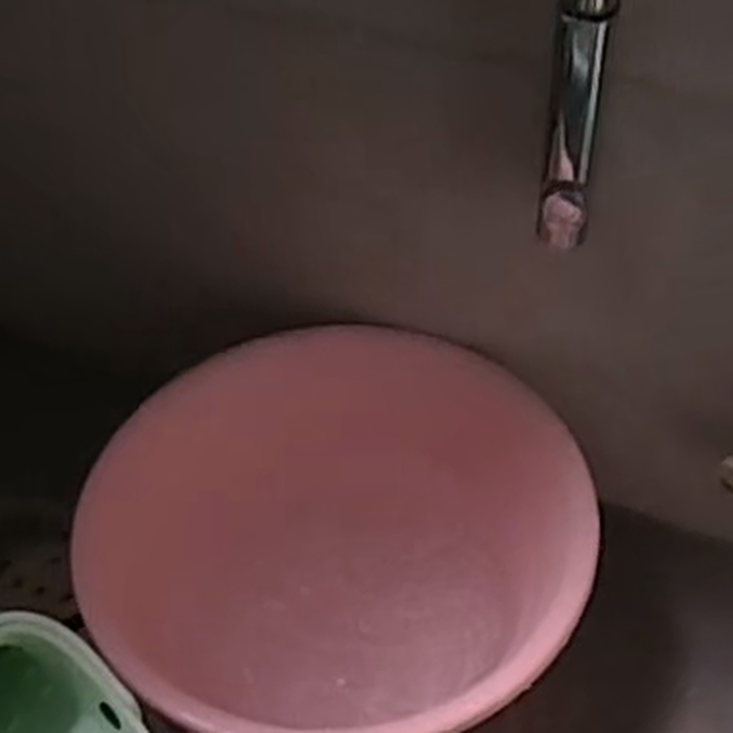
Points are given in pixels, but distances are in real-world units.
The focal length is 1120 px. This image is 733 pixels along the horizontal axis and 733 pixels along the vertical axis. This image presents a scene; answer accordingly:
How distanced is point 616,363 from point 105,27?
387mm

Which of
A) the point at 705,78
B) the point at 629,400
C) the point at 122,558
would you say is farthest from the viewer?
the point at 629,400

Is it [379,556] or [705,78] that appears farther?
[379,556]

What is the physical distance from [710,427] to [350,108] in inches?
12.19

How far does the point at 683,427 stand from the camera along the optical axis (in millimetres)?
738

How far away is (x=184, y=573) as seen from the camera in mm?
695

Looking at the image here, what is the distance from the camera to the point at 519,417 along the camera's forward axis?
0.79 meters

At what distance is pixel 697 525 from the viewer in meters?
0.77

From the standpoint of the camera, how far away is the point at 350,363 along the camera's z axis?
31.44 inches

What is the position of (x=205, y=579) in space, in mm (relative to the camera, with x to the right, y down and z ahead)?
(-101, 134, 700)

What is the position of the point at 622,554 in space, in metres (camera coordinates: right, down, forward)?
(0.171, 0.126, 0.739)

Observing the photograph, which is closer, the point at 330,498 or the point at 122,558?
the point at 122,558

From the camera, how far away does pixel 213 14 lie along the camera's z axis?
658 millimetres

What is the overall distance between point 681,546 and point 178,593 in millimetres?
337

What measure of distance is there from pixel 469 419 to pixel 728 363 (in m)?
0.19

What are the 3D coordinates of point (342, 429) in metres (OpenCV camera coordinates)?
(-0.017, 0.044, 0.775)

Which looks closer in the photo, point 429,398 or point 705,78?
point 705,78

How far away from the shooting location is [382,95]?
653mm

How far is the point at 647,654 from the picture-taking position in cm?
71.5

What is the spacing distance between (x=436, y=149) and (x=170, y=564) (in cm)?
30.0

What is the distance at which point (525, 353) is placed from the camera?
76.1cm

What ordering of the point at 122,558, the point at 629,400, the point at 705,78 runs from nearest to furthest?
1. the point at 705,78
2. the point at 122,558
3. the point at 629,400

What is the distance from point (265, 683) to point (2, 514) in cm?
28.4
